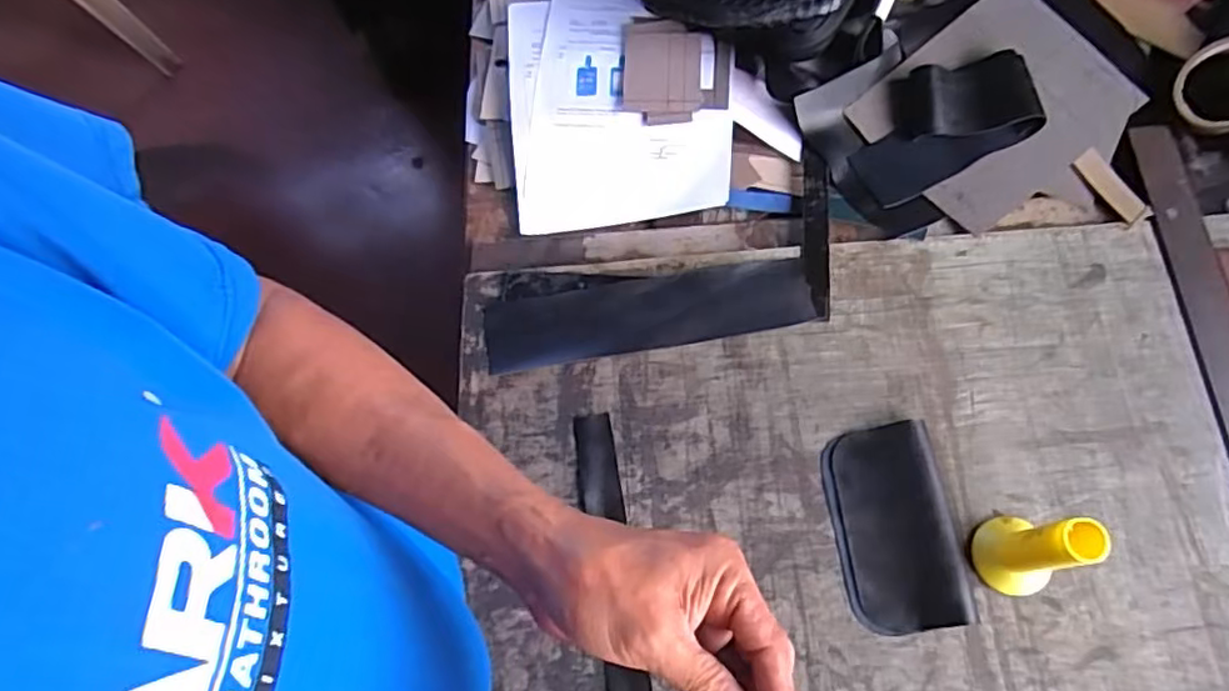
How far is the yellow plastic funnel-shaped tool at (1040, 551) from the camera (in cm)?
52.2
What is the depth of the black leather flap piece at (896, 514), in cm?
58.3
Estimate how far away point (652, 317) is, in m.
0.658
